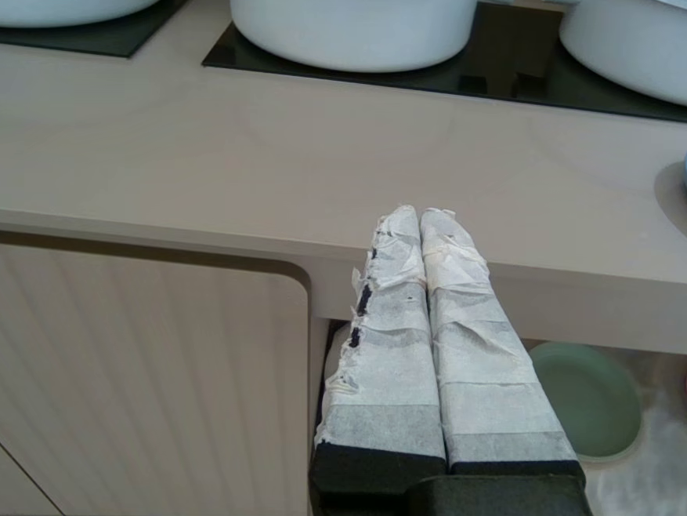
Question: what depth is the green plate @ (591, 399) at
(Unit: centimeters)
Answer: approximately 77.1 cm

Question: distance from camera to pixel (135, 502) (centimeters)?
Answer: approximately 79.6 cm

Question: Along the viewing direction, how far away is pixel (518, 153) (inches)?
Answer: approximately 19.6 in

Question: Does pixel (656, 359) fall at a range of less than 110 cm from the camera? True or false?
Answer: true

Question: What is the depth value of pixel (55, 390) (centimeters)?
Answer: approximately 57.7 cm

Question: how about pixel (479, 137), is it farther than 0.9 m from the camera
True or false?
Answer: false

